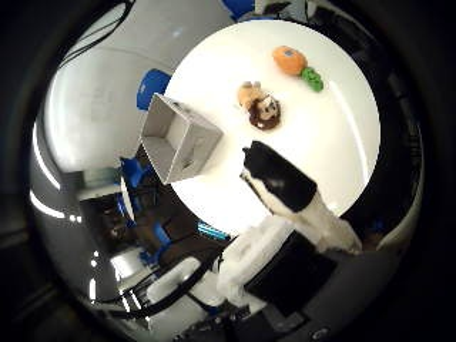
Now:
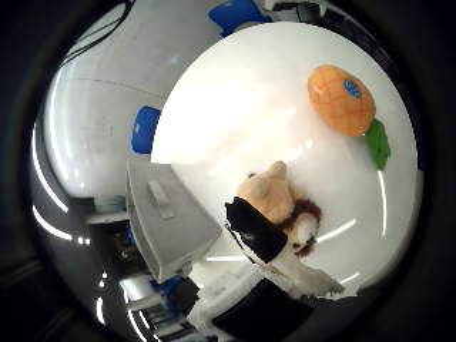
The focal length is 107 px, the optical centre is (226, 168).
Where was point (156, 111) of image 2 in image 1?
[161, 73]
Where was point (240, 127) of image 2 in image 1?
[237, 74]
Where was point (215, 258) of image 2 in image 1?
[213, 162]
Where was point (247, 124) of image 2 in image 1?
[241, 73]
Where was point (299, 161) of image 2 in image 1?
[266, 87]
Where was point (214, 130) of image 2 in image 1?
[221, 76]
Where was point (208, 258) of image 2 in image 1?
[207, 166]
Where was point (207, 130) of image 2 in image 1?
[216, 77]
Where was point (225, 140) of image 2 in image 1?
[228, 81]
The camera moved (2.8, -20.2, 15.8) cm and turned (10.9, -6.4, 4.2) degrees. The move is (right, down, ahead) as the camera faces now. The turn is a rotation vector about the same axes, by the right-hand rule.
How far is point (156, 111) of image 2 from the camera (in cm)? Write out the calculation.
In image 1: (161, 73)
Lens distortion: too large to triangulate
Estimated depth ≈ 76.8 cm
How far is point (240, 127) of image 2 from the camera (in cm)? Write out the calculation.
In image 1: (237, 74)
Lens distortion: too large to triangulate
Estimated depth ≈ 21.4 cm
